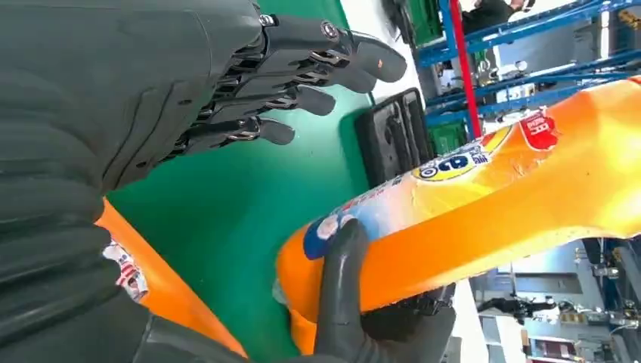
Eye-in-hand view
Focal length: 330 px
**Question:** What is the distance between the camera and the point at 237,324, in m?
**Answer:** 0.373 meters.

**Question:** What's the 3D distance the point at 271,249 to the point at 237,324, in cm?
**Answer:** 10.2 centimeters.

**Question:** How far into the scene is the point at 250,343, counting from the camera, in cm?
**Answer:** 38.7 centimeters.

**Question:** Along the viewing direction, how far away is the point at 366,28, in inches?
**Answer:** 30.9 inches.

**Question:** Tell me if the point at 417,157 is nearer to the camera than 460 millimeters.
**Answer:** No.

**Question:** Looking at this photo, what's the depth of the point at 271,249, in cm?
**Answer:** 43.6 centimeters.

